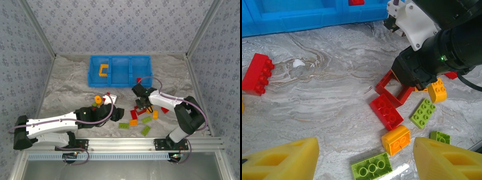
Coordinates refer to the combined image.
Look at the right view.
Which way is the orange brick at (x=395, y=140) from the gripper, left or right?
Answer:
right
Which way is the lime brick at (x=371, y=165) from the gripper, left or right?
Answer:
right
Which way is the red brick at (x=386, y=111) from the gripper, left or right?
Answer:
right
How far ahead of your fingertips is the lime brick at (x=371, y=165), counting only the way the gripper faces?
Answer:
approximately 9.4 cm
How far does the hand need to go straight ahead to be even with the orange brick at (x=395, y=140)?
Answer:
approximately 11.9 cm
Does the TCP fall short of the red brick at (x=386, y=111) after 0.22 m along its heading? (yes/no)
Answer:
no
